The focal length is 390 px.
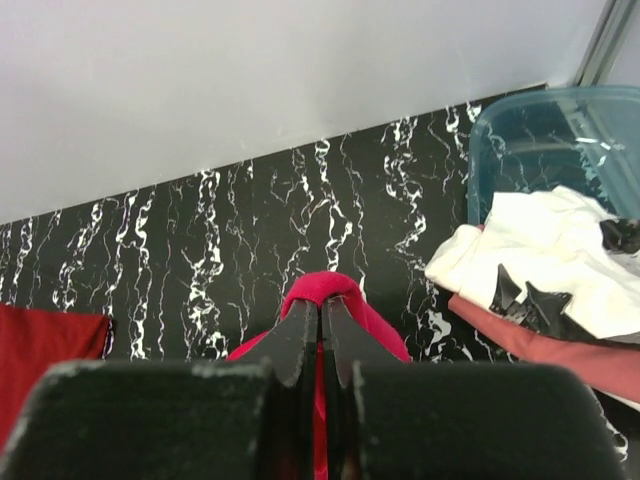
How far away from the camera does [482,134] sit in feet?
1.779

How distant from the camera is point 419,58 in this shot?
1.827 feet

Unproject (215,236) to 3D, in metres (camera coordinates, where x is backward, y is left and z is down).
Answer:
(-0.652, 0.180, -0.013)

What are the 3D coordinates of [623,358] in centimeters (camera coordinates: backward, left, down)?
(-33.2, -25.7, 9.8)

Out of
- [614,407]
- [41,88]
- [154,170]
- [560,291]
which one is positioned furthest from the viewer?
[154,170]

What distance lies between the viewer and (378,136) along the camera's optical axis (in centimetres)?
65.8

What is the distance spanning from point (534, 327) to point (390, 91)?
0.405 m

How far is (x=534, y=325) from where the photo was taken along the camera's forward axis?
370 millimetres

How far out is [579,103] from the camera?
56.6cm

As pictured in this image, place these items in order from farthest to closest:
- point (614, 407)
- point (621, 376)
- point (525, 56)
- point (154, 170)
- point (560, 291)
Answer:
point (154, 170), point (525, 56), point (614, 407), point (560, 291), point (621, 376)

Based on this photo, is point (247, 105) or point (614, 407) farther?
point (247, 105)

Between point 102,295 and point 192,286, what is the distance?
0.171 m

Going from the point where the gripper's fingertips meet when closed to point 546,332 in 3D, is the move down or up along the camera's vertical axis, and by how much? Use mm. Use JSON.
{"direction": "down", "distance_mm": 63}

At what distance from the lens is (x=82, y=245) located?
2.355 ft

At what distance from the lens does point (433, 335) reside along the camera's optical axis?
50.0 cm

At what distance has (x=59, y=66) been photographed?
1.645 ft

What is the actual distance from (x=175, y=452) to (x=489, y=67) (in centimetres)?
67.5

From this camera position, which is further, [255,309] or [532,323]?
[255,309]

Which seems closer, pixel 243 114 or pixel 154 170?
pixel 243 114

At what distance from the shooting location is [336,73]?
1.848 ft

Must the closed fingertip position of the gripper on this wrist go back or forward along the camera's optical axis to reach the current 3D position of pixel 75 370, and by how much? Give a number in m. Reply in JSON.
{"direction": "back", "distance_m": 0.115}

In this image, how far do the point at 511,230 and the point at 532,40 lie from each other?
0.982ft

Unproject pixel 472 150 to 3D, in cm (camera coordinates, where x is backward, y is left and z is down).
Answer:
(-51.7, -19.7, -12.4)

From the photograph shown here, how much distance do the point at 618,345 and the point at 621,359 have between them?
0.038 feet

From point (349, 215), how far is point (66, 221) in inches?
22.10

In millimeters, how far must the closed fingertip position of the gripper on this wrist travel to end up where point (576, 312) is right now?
309

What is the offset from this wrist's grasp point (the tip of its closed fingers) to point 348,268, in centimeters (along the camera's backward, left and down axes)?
(-42.0, -3.7, 1.6)
